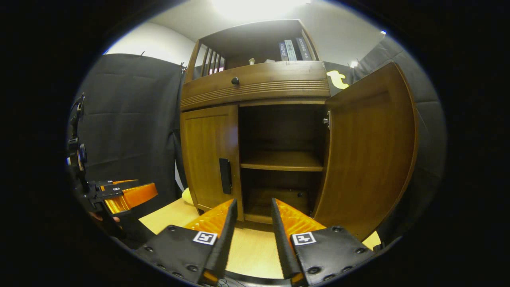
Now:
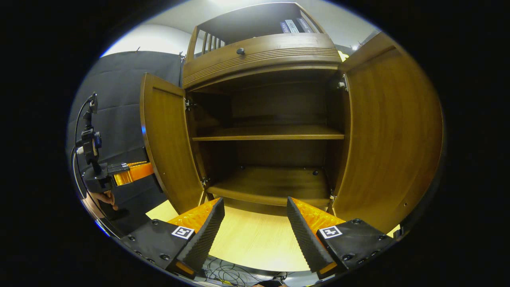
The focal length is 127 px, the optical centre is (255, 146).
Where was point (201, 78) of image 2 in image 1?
[198, 103]
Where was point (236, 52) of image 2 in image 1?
[231, 82]
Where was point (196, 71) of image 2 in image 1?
[194, 94]
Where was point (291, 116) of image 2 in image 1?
[280, 140]
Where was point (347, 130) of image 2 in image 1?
[325, 164]
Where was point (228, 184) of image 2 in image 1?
hidden
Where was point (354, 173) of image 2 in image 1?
[327, 202]
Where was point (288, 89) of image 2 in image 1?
[280, 115]
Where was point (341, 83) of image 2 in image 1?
[325, 120]
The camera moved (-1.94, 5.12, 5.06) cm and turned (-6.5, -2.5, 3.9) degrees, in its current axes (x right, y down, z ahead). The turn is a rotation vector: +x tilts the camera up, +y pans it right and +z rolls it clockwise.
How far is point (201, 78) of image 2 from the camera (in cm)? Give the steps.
In image 1: (198, 103)
Lens distortion: too large to triangulate
Depth ≈ 34.4 cm
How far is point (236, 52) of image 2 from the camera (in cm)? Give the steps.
In image 1: (231, 82)
Lens distortion: too large to triangulate
Depth ≈ 27.4 cm
